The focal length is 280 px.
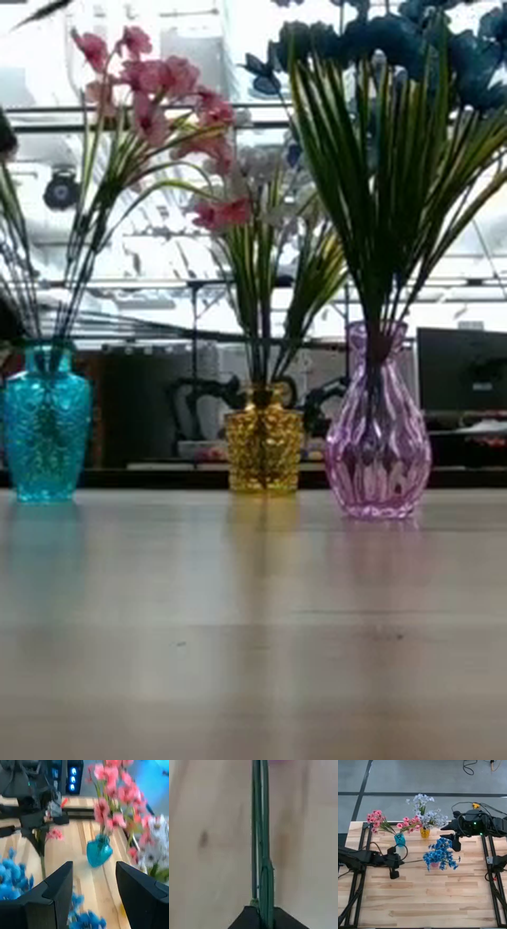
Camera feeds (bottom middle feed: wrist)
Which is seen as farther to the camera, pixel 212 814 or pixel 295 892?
pixel 212 814

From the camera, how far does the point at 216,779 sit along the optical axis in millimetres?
278

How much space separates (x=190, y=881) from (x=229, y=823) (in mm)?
62

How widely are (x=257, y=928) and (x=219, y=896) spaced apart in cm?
13.8

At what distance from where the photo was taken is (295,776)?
0.885 feet

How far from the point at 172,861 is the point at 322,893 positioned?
0.125m

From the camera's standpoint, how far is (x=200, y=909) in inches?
8.42

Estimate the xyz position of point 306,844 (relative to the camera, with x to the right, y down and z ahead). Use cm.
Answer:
(4.3, 0.0, 23.4)

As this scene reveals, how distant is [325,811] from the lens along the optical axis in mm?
248

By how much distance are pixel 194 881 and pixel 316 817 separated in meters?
0.117

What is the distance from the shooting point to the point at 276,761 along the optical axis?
0.282 metres

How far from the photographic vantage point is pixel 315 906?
0.681 feet

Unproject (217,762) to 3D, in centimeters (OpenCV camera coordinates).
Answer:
(-3.6, -8.1, 28.8)

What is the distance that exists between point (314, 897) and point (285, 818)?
7.4cm

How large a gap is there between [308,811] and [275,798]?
0.106 ft

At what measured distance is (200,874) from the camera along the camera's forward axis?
0.228 meters

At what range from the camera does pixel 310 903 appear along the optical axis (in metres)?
0.209

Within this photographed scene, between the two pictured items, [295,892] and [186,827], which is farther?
[186,827]

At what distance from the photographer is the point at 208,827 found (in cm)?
25.1

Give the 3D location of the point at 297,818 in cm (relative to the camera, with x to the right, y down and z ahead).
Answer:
(3.8, -2.2, 24.7)
